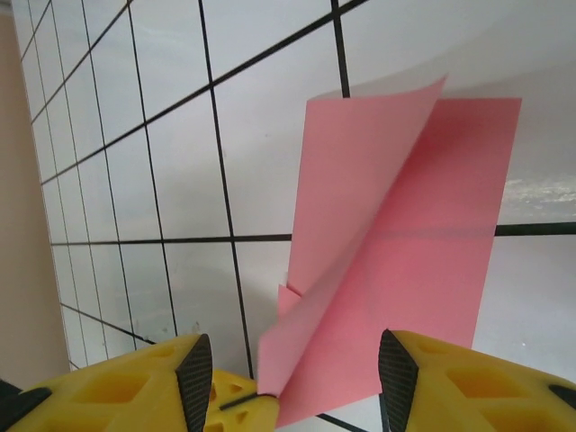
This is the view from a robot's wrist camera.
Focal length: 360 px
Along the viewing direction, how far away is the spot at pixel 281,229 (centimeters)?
20.0 centimeters
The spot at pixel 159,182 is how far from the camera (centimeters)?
29.3 centimeters
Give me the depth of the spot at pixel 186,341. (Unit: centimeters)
8.4 centimeters
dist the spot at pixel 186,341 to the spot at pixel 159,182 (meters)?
0.232 meters
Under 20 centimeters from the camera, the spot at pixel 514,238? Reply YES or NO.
YES
